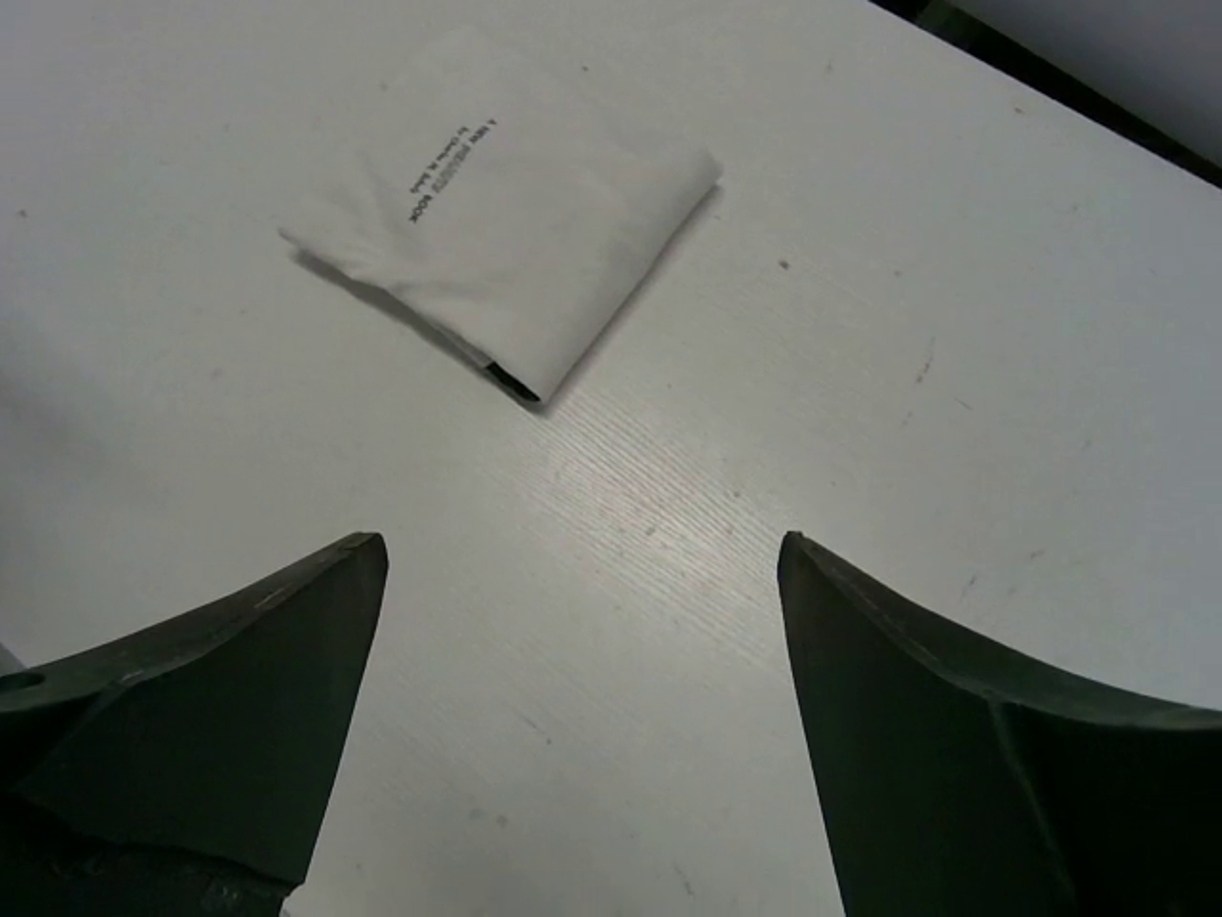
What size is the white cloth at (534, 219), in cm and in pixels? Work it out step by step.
Actual span ≈ 20.1 cm
Edges: (382, 121), (636, 285)
Span in pixels = sqrt((636 - 382)^2 + (285 - 121)^2) = 302 px
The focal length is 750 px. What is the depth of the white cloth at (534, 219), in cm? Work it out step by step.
Depth = focal length * actual span / span in pixels = 750 * 20.1 / 302 = 49.9 cm
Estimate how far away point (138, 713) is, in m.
0.073
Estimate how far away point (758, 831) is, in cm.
40.3
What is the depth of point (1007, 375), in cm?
46.4
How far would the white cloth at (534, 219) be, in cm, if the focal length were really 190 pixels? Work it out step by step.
Depth = focal length * actual span / span in pixels = 190 * 20.1 / 302 = 12.6 cm
